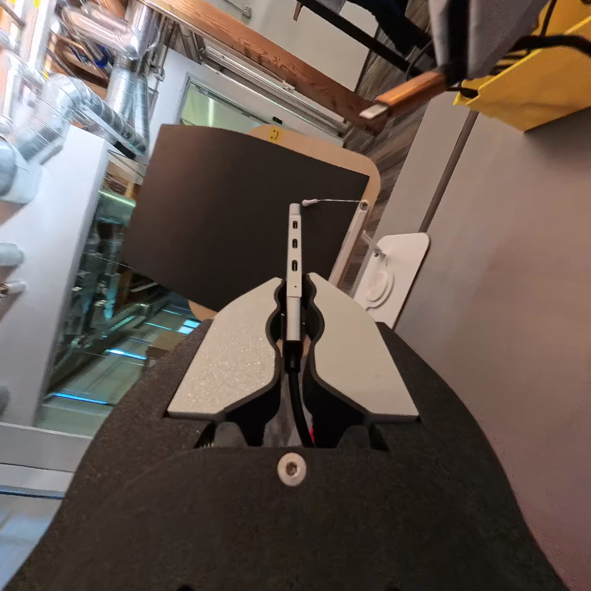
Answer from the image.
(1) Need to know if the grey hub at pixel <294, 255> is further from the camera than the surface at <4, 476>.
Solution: nope
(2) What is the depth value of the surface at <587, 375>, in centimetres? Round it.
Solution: 20 centimetres, roughly.
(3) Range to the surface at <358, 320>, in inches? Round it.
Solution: I'd estimate 4 inches.
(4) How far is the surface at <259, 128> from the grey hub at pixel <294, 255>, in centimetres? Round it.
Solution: Approximately 37 centimetres.
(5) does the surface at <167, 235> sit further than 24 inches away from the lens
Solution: nope
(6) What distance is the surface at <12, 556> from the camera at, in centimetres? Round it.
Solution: 193 centimetres, roughly.
